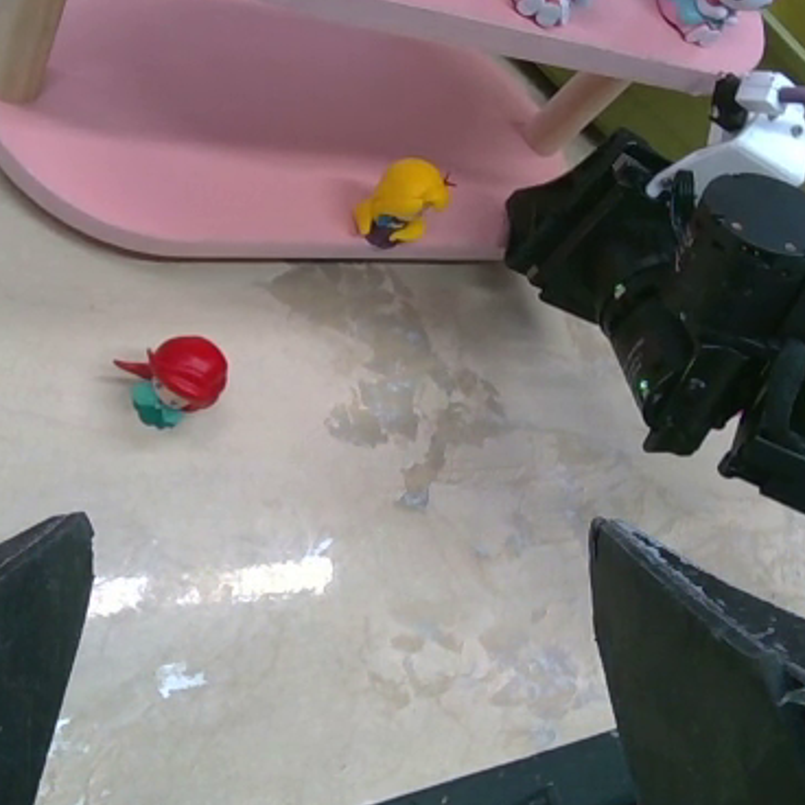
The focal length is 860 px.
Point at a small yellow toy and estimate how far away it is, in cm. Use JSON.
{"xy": [410, 189], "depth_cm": 44.5}
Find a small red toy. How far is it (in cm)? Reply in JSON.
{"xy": [182, 375], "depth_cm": 36.9}
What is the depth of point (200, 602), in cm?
37.9
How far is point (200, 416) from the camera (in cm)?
41.8
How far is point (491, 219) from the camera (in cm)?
54.5
